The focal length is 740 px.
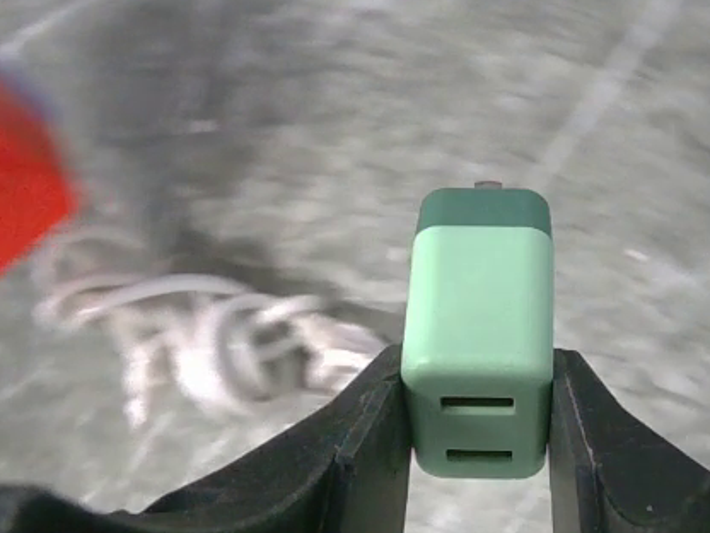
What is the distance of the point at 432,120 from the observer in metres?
0.303

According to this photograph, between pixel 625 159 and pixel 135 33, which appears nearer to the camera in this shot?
pixel 625 159

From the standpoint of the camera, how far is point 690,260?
0.846 feet

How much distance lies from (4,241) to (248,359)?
0.362 feet

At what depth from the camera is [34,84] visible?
402 mm

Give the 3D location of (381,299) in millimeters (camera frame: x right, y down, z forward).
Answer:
(12, 14, 321)

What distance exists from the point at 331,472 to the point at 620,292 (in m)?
0.213

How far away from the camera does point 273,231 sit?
0.343m

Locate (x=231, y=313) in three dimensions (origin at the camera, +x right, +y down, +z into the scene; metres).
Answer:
(-0.052, 0.021, 0.345)

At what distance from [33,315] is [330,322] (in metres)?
0.171

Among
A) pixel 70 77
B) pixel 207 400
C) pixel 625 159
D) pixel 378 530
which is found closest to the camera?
pixel 378 530

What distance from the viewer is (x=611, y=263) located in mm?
272

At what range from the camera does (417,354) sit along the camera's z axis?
12.2 centimetres

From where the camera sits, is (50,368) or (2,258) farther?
(50,368)

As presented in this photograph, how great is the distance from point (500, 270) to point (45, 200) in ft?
0.612

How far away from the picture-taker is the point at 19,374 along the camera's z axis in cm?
42.5

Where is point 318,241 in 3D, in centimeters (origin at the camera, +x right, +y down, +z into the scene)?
(-1.4, -1.1, 33.3)

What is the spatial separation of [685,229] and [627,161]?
3.4 centimetres

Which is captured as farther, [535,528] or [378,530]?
[535,528]

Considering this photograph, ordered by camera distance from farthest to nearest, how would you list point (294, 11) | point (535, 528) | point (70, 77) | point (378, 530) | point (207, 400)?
point (70, 77), point (207, 400), point (294, 11), point (535, 528), point (378, 530)

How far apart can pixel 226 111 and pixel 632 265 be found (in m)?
0.193

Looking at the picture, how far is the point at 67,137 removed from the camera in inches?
15.54

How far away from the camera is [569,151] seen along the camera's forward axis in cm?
27.7
